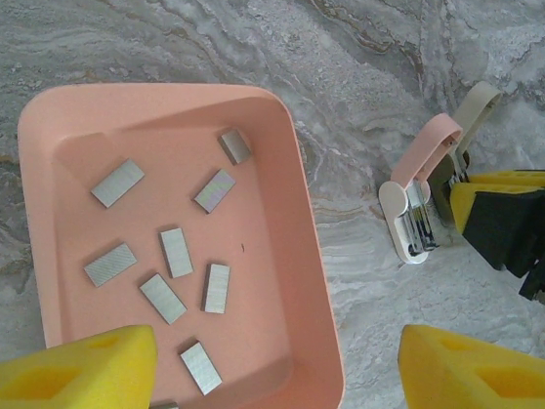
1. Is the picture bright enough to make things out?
Yes, the lighting is even enough to see everything clearly.
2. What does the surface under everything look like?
It is a grey, marble-patterned surface with swirling veins.
3. Give the depth of the point at (229, 119) relative to the camera. Use m. Answer in JSON.
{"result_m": 0.232}
4. Out of the pink stapler seen at (426, 187) and the salmon-pink tray seen at (299, 224), which is closer in? Answer in JSON.
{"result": "salmon-pink tray"}
5. Estimate the distance from the camera to the tan stapler seen at (480, 113). Use m. Answer in JSON.
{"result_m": 0.265}
6. Straight-line distance, the tan stapler seen at (480, 113) to the point at (272, 10)? Use m. Answer in JSON.
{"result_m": 0.164}
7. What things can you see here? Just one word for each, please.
Tray, staples, staplers, grippers
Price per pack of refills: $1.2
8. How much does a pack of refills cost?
A pack of refills costs $1.2.
